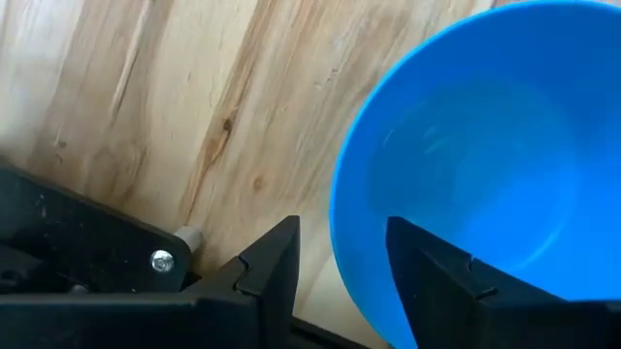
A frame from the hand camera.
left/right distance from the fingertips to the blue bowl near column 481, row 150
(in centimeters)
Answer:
6 cm to the right
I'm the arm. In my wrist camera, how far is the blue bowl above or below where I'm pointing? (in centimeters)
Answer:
2 cm up
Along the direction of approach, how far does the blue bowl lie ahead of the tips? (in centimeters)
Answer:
4 cm
